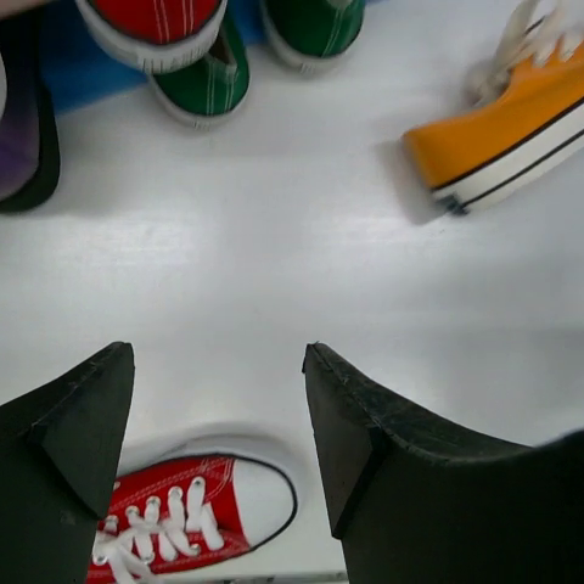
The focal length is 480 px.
1. Suppose you trimmed away the left half of the picture. Would most of the orange shoe at (x=548, y=94) remain?
Yes
2. With the camera turning rightward, would whatever is at the centre of the current view leave the shot earlier or later than the orange shoe at (x=548, y=94)?
Earlier
3. Which way, right or left, would I slide the gripper in a photo edit to move it away from the green shoe at (x=310, y=33)?
Left
4. With equal real widths, which would appear narrower in the image: the orange shoe at (x=548, y=94) or the red shoe at (x=153, y=35)?
The orange shoe
5. Wiping the photo from its right edge toward its left edge, which gets reached sooner, the red shoe at (x=153, y=35) or the green shoe at (x=310, y=33)?
The green shoe
6. If the camera fired its flash, would the red shoe at (x=153, y=35) catch less of that light than the orange shoe at (x=548, y=94)?
No
